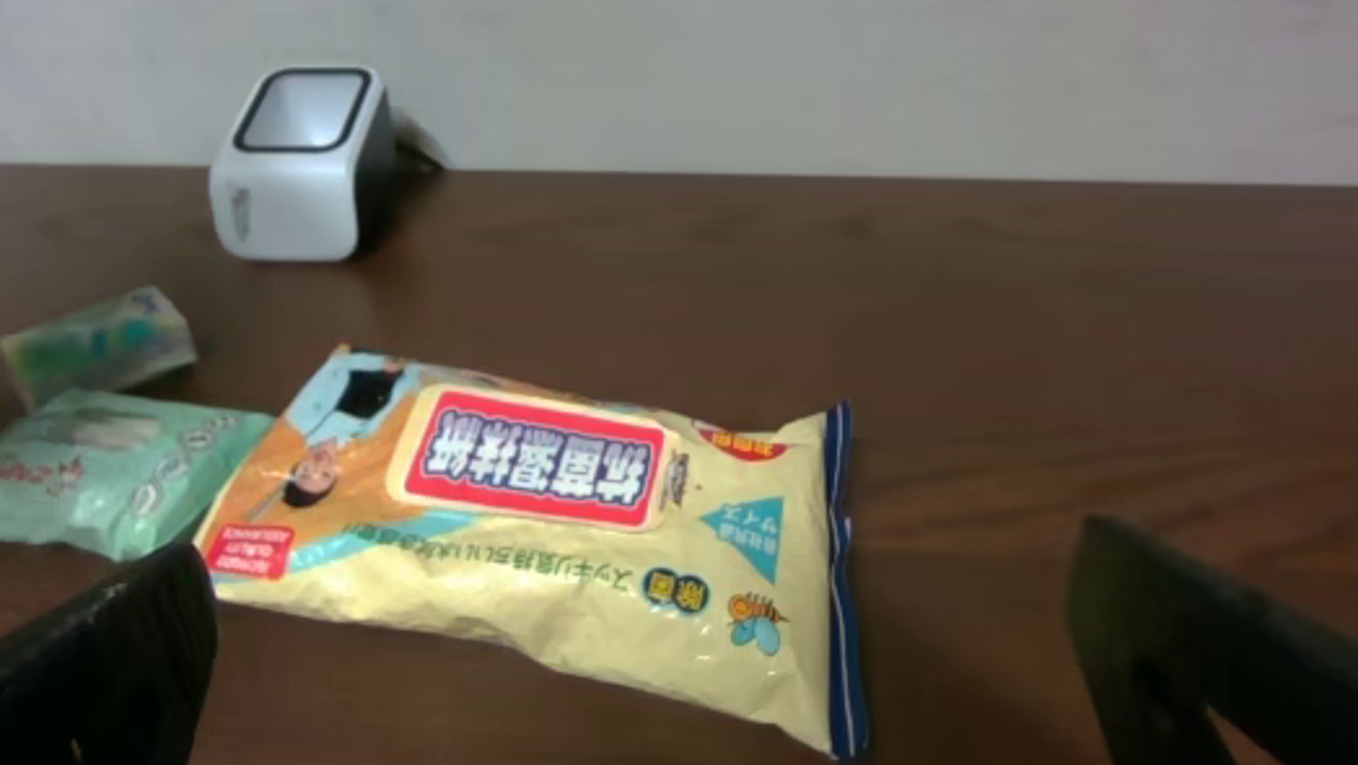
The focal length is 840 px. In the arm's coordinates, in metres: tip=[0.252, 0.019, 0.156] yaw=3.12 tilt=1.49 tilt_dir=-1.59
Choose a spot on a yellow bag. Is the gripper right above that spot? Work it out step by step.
Yellow bag: pixel (457, 501)
Going straight down, the gripper lands: below the image
Offset right in the image ≈ -0.056 m
Offset up in the image ≈ 0.139 m
Image right, in the arm's axes = (cos(yaw), sin(yaw)) = (cos(3.12), sin(3.12)) = (-1.000, 0.022)
Image up, in the arm's axes = (-sin(yaw), cos(yaw)) = (-0.022, -1.000)
Move = offset right × image right + offset up × image up = -0.056 × (-1.000, 0.022) + 0.139 × (-0.022, -1.000) = (0.053, -0.140) m
New position = tip + move = (0.252, 0.019) + (0.053, -0.140) = (0.305, -0.121) m
Length of the move = √(0.053² + (-0.140)²) = 0.150 m
Lined up (within 0.02 m)? 0.150 ≥ 0.02, so no
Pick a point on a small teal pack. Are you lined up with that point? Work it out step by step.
Small teal pack: pixel (99, 475)
Going straight down, the gripper lands: below the image
Offset right in the image ≈ -0.195 m
Offset up in the image ≈ 0.167 m
Image right, in the arm's axes = (cos(yaw), sin(yaw)) = (cos(3.12), sin(3.12)) = (-1.000, 0.022)
Image up, in the arm's axes = (-sin(yaw), cos(yaw)) = (-0.022, -1.000)
Move = offset right × image right + offset up × image up = -0.195 × (-1.000, 0.022) + 0.167 × (-0.022, -1.000) = (0.191, -0.171) m
New position = tip + move = (0.252, 0.019) + (0.191, -0.171) = (0.443, -0.152) m
Length of the move = √(0.191² + (-0.171)²) = 0.256 m
Lined up (within 0.02 m)? 0.256 ≥ 0.02, so no
